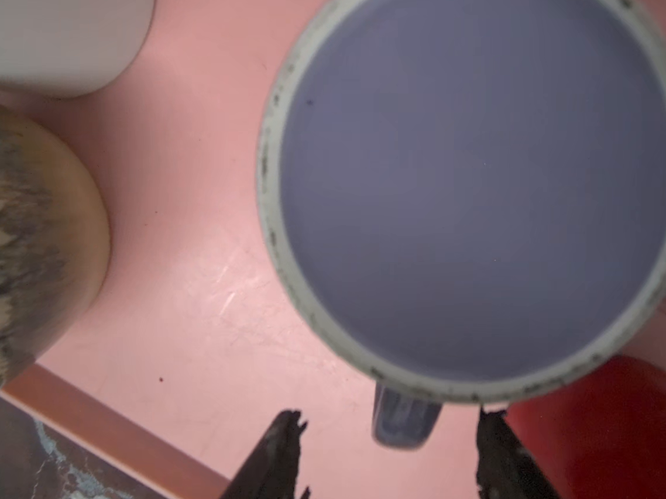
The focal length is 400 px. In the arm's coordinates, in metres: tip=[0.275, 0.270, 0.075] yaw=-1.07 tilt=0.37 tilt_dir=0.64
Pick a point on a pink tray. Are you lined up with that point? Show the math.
Pink tray: at (173, 372)
Where the gripper would land: (396, 320)
Offset right in the image ~ -0.095 m
Offset up in the image ~ -0.024 m
Image right, in the arm's axes = (cos(yaw), sin(yaw)) = (cos(-1.07), sin(-1.07)) = (0.480, -0.877)
Image up, in the arm's axes = (-sin(yaw), cos(yaw)) = (0.877, 0.480)
Move = offset right * image right + offset up * image up = -0.095 * (0.480, -0.877) + (-0.024) * (0.877, 0.480) = (-0.067, 0.072) m
Target = tip + move = (0.275, 0.270) + (-0.067, 0.072) = (0.208, 0.342) m
Length of the move = sqrt((-0.067)**2 + 0.072**2) = 0.098 m
Lined up (within 0.02 m)? 0.098 >= 0.02, so no
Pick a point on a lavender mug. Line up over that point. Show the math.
Lavender mug: at (477, 148)
Where the gripper would land: (396, 320)
Offset right in the image ~ 0.016 m
Offset up in the image ~ 0.062 m
Image right, in the arm's axes = (cos(yaw), sin(yaw)) = (cos(-1.07), sin(-1.07)) = (0.480, -0.877)
Image up, in the arm's axes = (-sin(yaw), cos(yaw)) = (0.877, 0.480)
Move = offset right * image right + offset up * image up = 0.016 * (0.480, -0.877) + 0.062 * (0.877, 0.480) = (0.062, 0.016) m
Target = tip + move = (0.275, 0.270) + (0.062, 0.016) = (0.337, 0.286) m
Length of the move = sqrt(0.062**2 + 0.016**2) = 0.064 m
Already lined up (within 0.02 m)? 0.064 >= 0.02, so no
